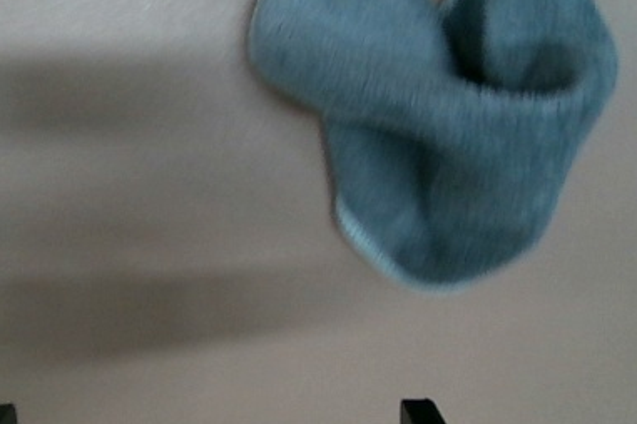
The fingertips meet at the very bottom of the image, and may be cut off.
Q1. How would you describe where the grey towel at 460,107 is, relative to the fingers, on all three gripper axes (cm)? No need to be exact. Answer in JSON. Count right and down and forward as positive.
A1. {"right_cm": 8, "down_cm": -8, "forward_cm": 6}

